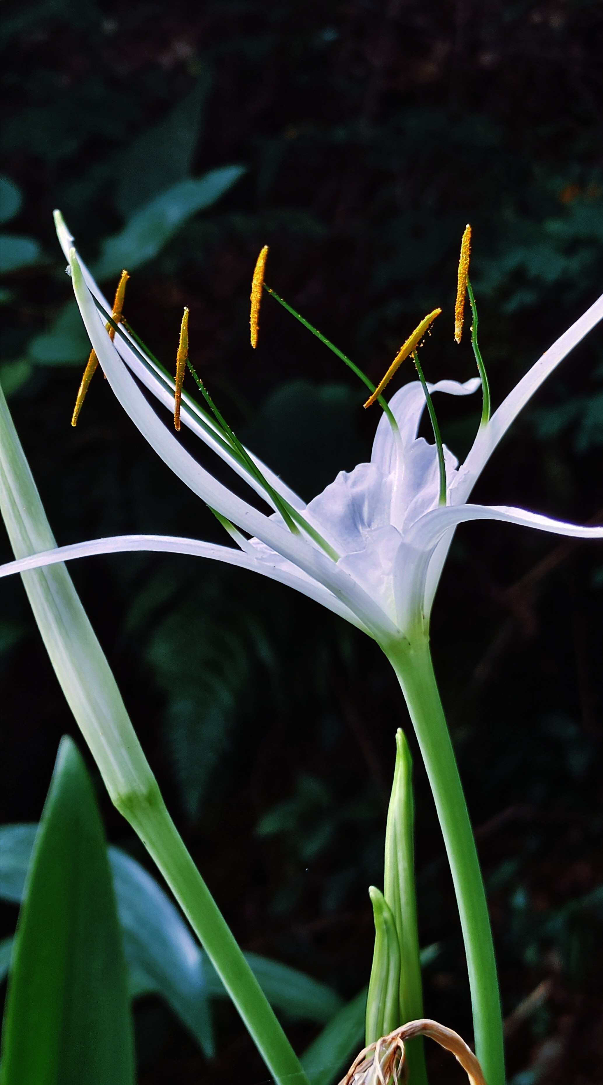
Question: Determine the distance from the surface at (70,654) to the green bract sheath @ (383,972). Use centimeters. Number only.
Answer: 8.6

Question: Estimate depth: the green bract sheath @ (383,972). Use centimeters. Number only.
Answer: 24.0

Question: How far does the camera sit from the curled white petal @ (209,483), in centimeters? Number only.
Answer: 23.5

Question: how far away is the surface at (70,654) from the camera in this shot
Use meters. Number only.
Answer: 0.235

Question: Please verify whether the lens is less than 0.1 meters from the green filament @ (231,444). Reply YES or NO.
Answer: NO

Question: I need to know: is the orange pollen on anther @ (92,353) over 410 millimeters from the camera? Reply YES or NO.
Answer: NO

